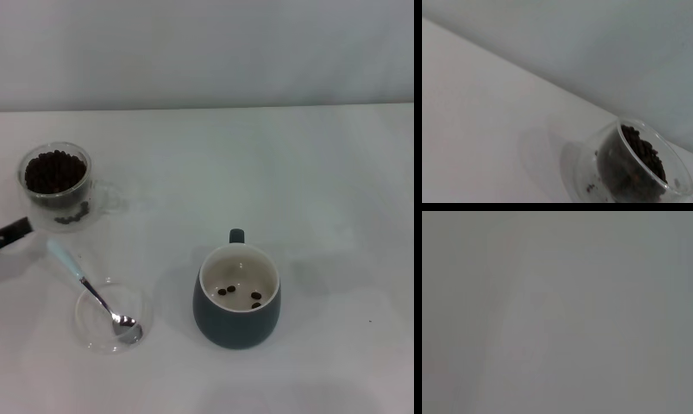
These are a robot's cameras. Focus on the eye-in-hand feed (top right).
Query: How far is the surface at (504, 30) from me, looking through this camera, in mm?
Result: 349 mm
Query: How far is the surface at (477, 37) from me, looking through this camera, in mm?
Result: 350 mm
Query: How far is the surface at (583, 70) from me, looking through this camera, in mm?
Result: 409 mm
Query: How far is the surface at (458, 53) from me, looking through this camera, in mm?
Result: 305 mm
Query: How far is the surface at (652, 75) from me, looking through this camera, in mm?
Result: 435 mm
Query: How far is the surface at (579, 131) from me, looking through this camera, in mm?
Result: 343 mm
